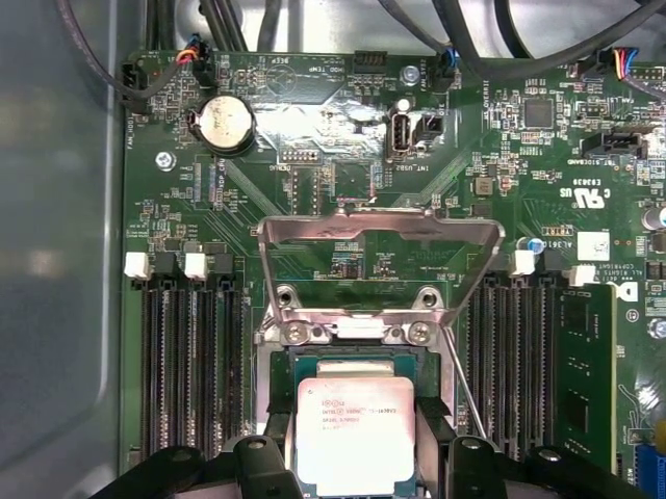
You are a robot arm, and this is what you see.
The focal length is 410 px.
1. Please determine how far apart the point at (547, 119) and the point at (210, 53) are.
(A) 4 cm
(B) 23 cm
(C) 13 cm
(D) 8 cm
C
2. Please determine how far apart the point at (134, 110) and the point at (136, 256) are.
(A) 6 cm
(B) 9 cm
A
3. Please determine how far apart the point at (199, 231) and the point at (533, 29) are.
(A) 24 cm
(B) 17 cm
B
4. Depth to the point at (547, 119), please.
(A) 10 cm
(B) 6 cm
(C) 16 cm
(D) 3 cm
C
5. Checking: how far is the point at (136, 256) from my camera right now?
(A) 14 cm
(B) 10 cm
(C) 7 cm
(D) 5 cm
A
